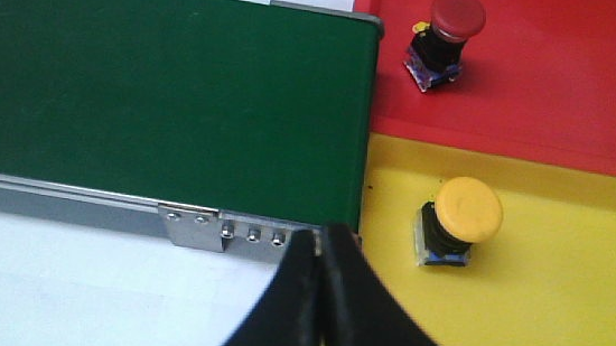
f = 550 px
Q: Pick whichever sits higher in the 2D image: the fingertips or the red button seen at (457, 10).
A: The red button seen at (457, 10).
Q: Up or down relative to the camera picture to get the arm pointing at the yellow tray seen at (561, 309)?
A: Down.
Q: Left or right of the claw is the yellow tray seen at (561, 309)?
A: Right.
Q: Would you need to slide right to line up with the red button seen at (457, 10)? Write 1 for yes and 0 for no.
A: 1
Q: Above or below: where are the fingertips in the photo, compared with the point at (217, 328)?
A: Above.
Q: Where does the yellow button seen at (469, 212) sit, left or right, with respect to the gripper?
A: Right.
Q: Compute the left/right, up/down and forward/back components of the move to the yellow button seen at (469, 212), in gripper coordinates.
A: Right by 3.2 inches, then down by 3.4 inches, then forward by 6.9 inches.
